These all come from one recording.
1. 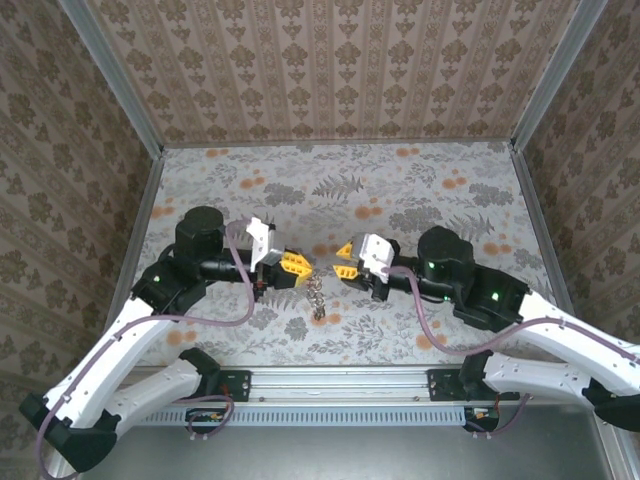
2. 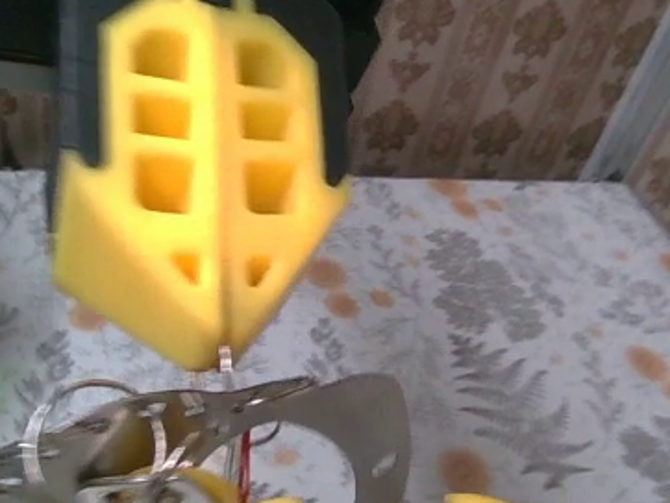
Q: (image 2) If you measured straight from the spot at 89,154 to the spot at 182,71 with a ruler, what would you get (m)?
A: 0.025
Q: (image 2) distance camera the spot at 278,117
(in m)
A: 0.136
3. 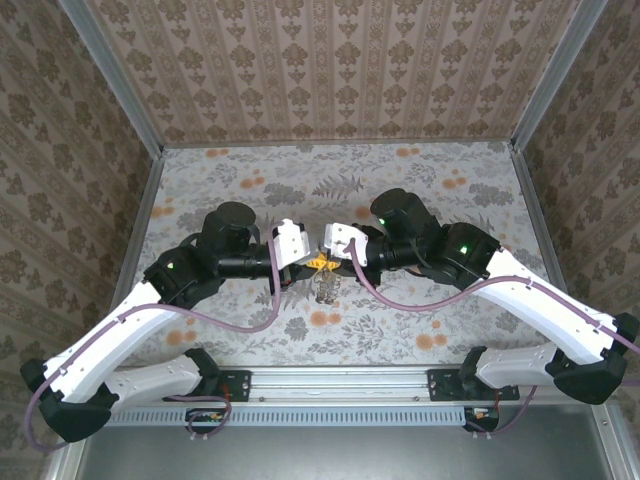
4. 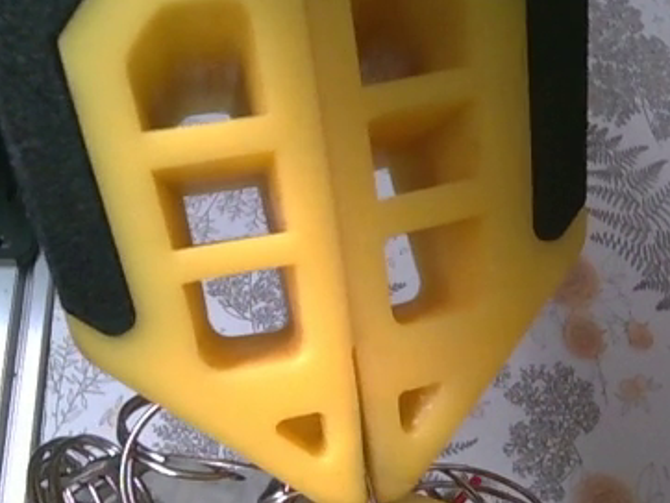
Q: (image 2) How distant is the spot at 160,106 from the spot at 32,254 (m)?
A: 0.510
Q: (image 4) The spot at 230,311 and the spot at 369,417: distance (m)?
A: 0.361
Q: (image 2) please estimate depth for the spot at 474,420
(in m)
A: 0.556
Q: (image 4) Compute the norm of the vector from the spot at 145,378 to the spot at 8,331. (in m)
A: 0.377
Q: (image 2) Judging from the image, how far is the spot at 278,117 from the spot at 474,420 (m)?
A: 0.463
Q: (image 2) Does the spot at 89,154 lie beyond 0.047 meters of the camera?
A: yes
